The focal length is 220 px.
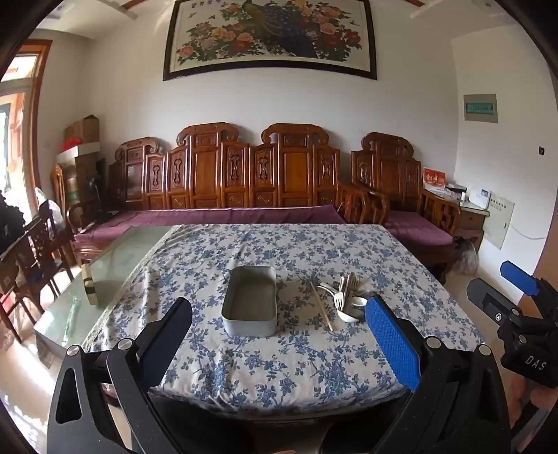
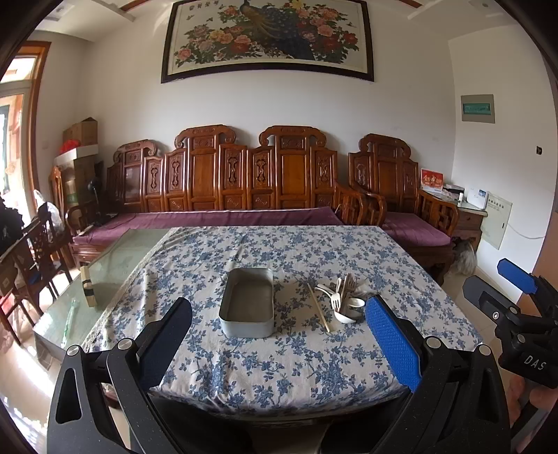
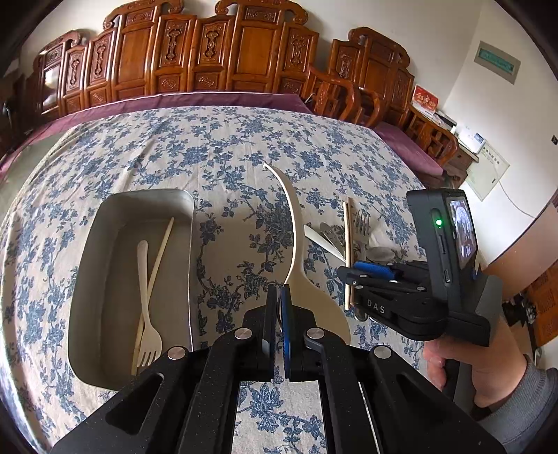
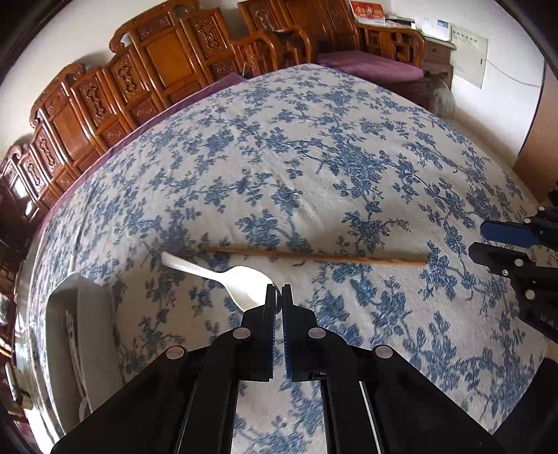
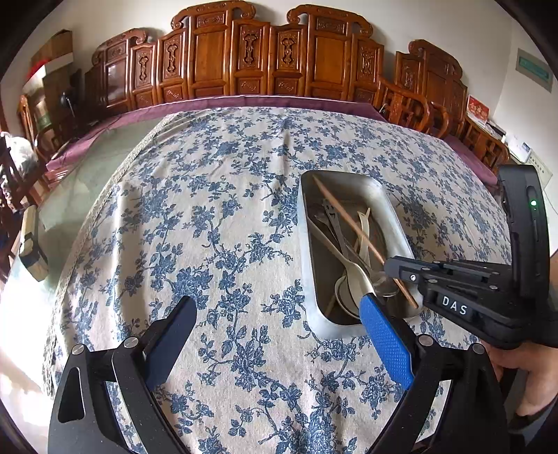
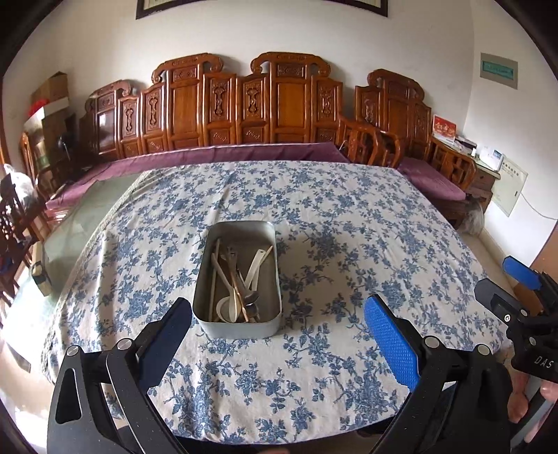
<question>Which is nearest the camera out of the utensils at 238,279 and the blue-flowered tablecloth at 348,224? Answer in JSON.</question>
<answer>{"answer": "utensils"}</answer>
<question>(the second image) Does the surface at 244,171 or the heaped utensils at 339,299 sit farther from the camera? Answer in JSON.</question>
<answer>{"answer": "surface at 244,171"}</answer>
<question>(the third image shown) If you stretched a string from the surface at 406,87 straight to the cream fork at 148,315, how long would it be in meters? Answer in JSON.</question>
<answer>{"answer_m": 1.84}</answer>
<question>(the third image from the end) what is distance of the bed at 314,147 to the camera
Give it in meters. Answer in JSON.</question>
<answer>{"answer_m": 0.26}</answer>
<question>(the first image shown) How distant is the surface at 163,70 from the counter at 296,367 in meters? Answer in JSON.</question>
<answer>{"answer_m": 2.20}</answer>
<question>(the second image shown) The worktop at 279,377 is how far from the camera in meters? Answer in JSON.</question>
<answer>{"answer_m": 0.35}</answer>
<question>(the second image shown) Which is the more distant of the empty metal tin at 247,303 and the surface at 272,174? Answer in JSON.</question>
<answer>{"answer": "surface at 272,174"}</answer>
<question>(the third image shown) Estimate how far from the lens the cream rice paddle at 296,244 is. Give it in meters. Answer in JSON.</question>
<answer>{"answer_m": 0.15}</answer>
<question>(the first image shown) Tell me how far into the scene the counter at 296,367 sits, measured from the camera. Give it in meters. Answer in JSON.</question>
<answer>{"answer_m": 0.37}</answer>
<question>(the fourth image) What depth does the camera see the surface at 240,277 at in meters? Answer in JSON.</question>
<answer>{"answer_m": 0.17}</answer>
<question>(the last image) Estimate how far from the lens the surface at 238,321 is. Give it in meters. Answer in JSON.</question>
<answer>{"answer_m": 0.28}</answer>
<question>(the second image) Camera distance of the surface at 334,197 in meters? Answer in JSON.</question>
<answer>{"answer_m": 1.64}</answer>
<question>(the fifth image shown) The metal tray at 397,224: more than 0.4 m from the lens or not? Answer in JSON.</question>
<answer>{"answer": false}</answer>
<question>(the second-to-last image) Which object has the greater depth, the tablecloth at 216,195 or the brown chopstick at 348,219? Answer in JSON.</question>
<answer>{"answer": "tablecloth"}</answer>
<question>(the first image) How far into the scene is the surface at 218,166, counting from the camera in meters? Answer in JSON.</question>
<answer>{"answer_m": 1.57}</answer>
